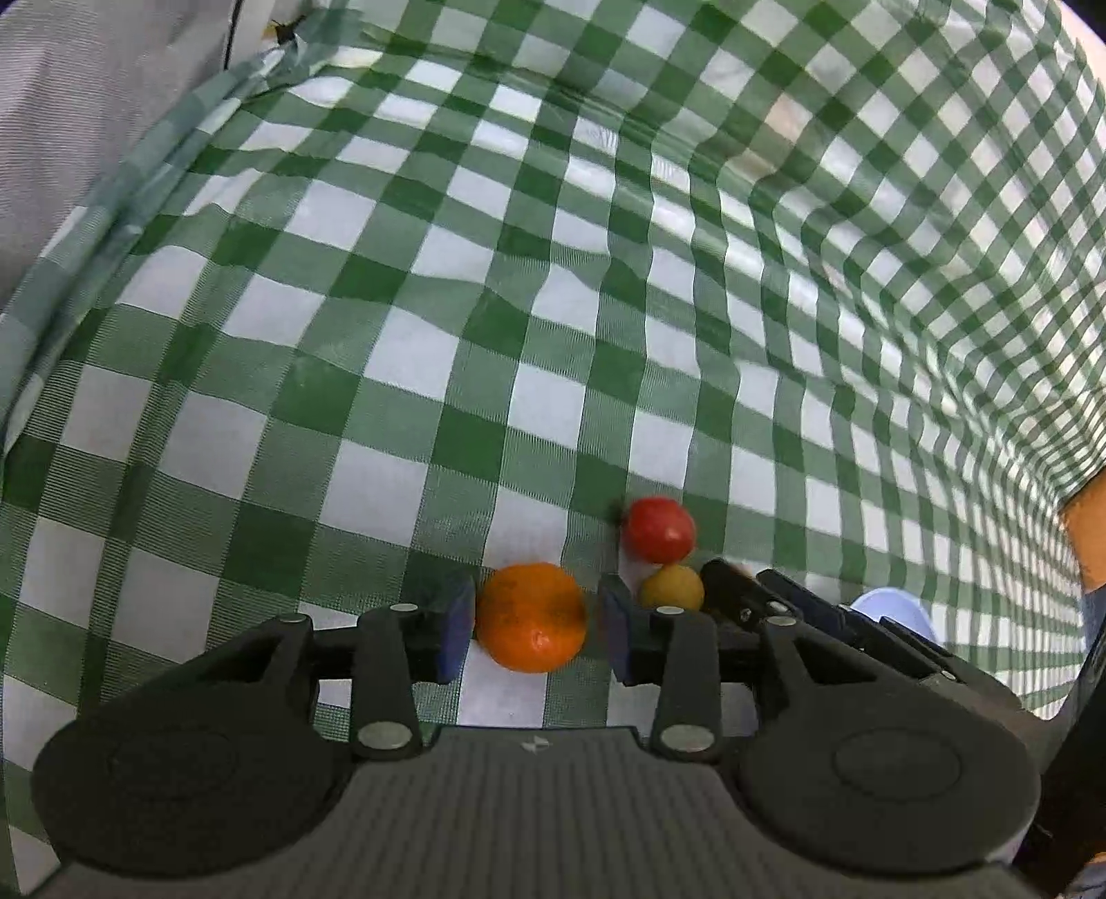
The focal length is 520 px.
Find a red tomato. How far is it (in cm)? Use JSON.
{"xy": [658, 529], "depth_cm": 21.2}
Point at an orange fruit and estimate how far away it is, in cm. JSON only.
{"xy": [531, 619], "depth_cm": 16.0}
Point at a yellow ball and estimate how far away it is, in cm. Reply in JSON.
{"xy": [674, 585], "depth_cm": 20.1}
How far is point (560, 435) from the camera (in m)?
0.222
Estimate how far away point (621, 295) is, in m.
0.266
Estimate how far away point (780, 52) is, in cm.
25.6
